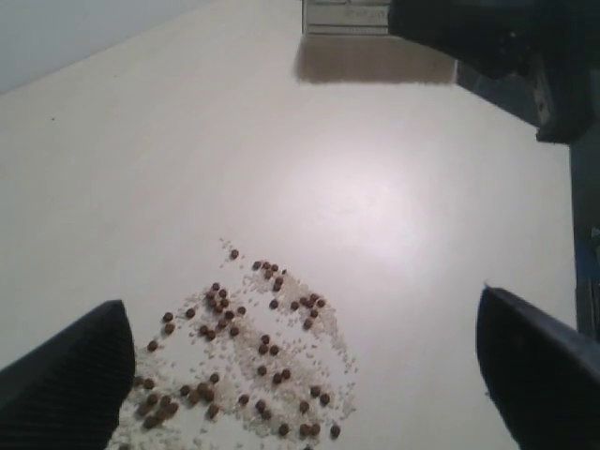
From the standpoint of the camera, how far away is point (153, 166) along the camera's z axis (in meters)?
0.51

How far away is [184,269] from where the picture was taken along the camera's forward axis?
1.404 ft

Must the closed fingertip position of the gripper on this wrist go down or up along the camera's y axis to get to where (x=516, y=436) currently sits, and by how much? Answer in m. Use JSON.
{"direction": "down", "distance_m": 0.019}

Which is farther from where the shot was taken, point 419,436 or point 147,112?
point 147,112

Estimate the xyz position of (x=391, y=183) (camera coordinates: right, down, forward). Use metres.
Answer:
(0.126, -0.028, 0.624)

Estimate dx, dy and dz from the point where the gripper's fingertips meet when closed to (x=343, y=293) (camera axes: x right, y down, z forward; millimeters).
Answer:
(44, 60, 350)

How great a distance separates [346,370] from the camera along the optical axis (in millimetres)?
412

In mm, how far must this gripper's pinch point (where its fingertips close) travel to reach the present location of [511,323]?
49

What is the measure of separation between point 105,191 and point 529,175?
0.64m

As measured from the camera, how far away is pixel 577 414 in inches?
3.17

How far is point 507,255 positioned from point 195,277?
1.322 feet

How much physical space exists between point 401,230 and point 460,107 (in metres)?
0.39

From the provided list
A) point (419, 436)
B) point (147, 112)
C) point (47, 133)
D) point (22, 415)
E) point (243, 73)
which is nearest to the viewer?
point (22, 415)

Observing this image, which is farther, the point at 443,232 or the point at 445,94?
the point at 445,94

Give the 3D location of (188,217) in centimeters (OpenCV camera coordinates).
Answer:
(-11.2, 1.4, 47.1)

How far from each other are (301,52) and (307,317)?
1.691 feet

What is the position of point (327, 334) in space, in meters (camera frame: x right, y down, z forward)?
(0.027, 0.122, 0.431)

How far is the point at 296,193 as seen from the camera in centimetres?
54.9

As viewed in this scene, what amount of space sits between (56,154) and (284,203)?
0.24m

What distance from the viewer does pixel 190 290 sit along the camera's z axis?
0.42 m

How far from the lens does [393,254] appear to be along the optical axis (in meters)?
0.53

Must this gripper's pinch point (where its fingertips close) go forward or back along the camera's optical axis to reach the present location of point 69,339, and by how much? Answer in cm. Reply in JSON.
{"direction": "back", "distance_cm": 2.7}

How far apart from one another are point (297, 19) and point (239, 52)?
21.2 centimetres

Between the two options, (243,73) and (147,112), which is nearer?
(147,112)

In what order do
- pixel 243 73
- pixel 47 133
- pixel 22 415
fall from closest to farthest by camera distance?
pixel 22 415 < pixel 47 133 < pixel 243 73

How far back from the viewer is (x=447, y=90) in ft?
2.89

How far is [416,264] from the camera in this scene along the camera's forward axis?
0.53m
